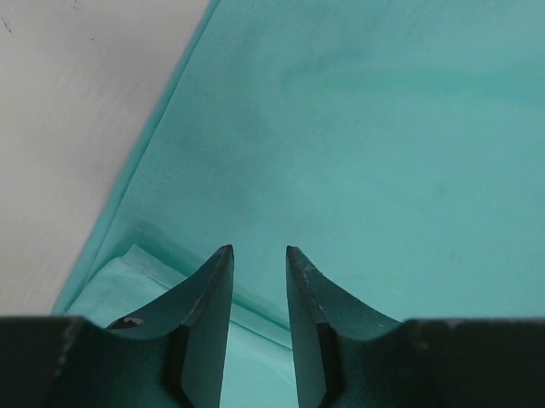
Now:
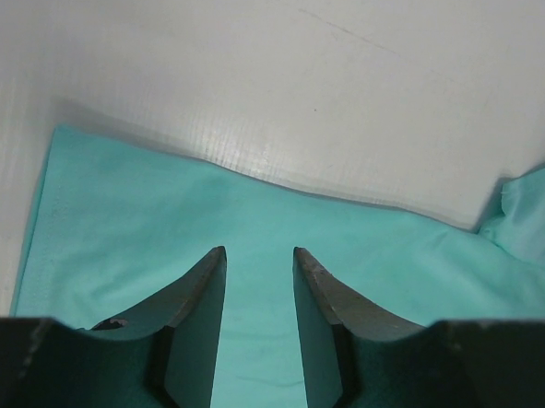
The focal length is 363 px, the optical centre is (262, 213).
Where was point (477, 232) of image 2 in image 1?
out of view
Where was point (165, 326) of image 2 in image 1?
on the gripper
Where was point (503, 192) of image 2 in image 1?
out of view
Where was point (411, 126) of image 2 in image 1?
out of view
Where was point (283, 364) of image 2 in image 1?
hidden
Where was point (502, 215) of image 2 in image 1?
out of view
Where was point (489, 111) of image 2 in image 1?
out of view
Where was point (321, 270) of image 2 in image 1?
on the gripper
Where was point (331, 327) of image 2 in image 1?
on the gripper
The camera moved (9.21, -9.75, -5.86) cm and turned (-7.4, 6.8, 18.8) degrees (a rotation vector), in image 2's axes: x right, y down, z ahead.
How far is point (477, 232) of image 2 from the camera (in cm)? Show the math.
Match in image 1: out of view, so can't triangulate
Depth ≈ 34.4 cm
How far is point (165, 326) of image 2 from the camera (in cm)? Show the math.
Match in image 1: it moves with the camera, so can't triangulate
Depth ≈ 7.0 cm
